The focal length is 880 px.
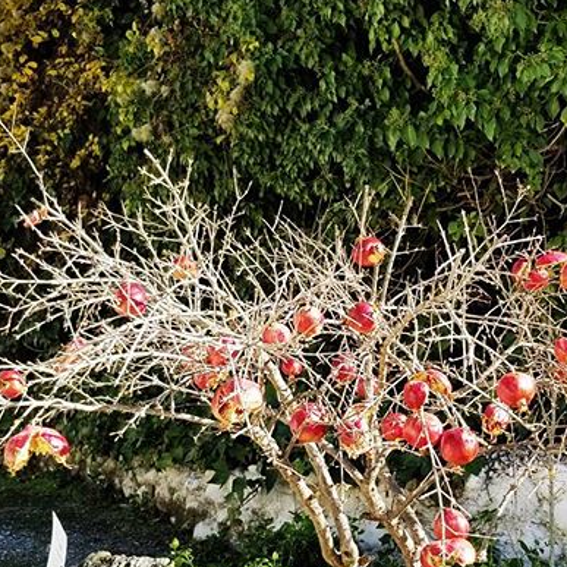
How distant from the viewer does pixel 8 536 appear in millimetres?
3293

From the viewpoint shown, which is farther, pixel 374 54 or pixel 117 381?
pixel 374 54

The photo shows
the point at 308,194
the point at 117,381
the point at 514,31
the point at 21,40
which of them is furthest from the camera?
the point at 21,40

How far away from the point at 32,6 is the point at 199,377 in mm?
2424

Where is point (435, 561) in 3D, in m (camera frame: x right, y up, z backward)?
(0.28, -0.51, -1.58)

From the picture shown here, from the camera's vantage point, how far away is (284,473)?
5.64 feet

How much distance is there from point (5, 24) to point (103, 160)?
0.70 meters

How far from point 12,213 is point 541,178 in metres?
2.25

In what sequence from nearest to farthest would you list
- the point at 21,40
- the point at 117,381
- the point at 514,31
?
the point at 117,381, the point at 514,31, the point at 21,40

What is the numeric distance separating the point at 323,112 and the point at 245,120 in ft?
0.93

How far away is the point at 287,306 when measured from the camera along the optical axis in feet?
6.25

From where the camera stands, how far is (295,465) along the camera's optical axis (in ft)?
8.56

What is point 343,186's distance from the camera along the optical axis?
2.88 metres

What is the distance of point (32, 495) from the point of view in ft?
11.7

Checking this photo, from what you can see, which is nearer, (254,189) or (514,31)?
(514,31)

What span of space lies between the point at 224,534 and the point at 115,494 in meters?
0.68

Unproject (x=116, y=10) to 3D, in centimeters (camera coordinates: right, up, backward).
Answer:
(-67, 109, -362)

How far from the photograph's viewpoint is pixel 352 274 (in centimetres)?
200

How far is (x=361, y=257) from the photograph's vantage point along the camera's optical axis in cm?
199

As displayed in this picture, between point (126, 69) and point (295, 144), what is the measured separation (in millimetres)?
890

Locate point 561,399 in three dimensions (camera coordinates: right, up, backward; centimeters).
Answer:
(87, -36, -273)

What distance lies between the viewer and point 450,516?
161 centimetres

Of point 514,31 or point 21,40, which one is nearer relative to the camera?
point 514,31
